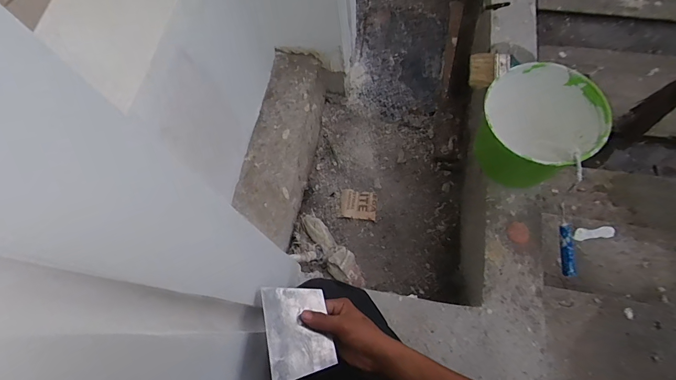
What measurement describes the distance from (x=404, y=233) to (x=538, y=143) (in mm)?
423

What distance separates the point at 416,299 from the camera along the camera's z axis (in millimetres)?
722

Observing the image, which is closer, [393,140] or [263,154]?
[263,154]

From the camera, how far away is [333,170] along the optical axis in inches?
43.62

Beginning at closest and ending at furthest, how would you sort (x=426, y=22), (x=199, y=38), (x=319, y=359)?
(x=319, y=359), (x=199, y=38), (x=426, y=22)

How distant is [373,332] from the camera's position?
1.649 ft

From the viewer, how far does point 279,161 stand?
0.910 meters

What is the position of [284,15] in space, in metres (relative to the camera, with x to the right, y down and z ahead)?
(-0.135, -0.438, 0.910)

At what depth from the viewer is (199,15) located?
2.008ft

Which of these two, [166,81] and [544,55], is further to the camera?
[544,55]

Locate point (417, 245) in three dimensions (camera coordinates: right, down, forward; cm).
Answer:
(22.4, 15.6, 101.4)

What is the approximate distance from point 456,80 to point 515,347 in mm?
772

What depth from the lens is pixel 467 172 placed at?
104.9 cm

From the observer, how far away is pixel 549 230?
1.154 metres

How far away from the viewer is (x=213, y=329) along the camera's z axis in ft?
1.309

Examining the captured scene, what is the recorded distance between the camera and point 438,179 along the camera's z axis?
3.632 ft

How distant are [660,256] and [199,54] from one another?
1.420 meters

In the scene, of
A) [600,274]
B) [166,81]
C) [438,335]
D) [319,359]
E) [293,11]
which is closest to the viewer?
[319,359]

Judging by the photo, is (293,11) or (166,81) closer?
(166,81)

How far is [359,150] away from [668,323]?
93.8 cm

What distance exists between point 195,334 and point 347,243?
67.9 cm

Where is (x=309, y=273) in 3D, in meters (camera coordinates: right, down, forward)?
(-0.069, 0.205, 0.886)

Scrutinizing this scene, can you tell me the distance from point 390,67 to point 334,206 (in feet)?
1.733
